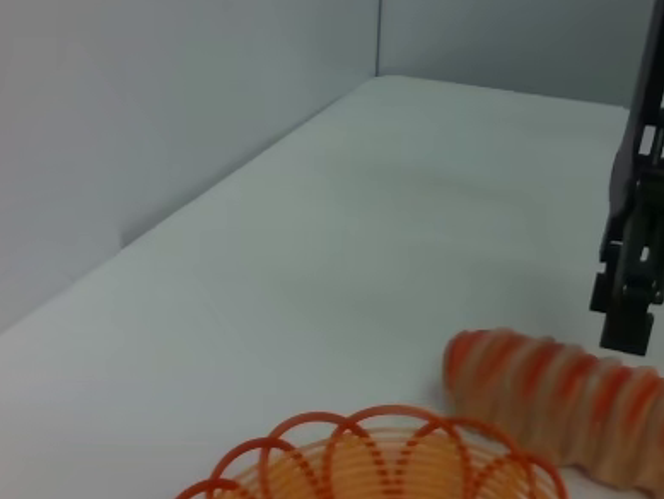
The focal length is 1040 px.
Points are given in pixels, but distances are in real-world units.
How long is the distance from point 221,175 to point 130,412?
266 mm

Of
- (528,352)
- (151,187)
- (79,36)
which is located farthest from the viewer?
(151,187)

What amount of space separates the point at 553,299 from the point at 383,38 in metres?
0.417

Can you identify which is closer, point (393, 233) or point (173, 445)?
point (173, 445)

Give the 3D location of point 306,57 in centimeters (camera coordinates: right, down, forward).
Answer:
(-1.9, -14.6, 78.8)

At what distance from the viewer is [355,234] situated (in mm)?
645

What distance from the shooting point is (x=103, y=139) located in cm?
58.2

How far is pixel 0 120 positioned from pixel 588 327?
316 millimetres

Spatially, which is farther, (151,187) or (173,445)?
(151,187)

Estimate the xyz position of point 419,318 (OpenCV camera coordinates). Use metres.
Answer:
(0.046, 0.037, 0.557)

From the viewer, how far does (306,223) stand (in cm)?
66.0

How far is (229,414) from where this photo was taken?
48.2 cm

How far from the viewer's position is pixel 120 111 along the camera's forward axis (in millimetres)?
591

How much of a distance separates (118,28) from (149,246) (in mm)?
136

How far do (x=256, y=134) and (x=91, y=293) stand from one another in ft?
0.701

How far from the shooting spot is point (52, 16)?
0.519m

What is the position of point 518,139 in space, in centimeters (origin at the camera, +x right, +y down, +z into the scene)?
(13.8, -8.2, 78.1)

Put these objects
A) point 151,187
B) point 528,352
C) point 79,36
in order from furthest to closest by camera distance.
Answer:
point 151,187 > point 79,36 > point 528,352

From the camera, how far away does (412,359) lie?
1.715ft

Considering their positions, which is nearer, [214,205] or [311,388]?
[311,388]

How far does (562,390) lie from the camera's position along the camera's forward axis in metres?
0.438

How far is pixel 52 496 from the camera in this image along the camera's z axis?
432 millimetres

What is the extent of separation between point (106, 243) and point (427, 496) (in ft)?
0.996
